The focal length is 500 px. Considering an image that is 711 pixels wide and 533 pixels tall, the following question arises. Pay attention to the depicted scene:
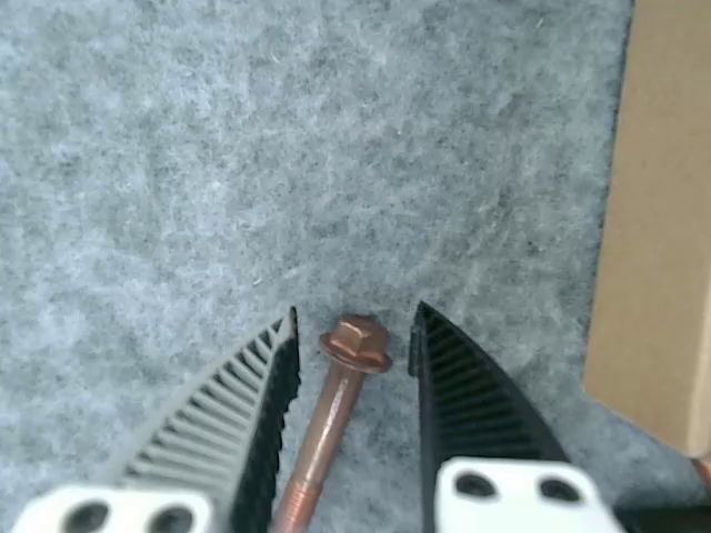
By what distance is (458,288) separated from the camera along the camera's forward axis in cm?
12.9

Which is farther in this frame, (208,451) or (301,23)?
(301,23)

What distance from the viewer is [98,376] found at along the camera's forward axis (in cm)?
12.9

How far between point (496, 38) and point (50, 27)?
0.104 m

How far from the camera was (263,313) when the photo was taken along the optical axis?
0.420ft

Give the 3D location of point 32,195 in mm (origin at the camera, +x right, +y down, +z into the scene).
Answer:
(-77, -18, 121)

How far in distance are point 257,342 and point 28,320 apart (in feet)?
0.205

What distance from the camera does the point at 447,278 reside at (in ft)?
0.422

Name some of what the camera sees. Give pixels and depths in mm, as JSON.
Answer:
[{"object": "copper hex-head bolt", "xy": [334, 422], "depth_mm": 125}]

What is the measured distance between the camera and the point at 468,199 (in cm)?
12.5

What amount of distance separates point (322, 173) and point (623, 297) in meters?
0.079

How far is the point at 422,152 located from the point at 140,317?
8.2 cm

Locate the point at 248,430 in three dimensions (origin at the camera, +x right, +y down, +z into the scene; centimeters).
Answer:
(-1.8, 2.8, 8.7)

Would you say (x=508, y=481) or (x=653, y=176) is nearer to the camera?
(x=508, y=481)

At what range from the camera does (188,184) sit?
0.122m

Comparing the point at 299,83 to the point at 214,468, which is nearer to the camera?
the point at 214,468

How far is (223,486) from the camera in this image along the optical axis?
7.7cm

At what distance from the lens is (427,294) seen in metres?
0.129
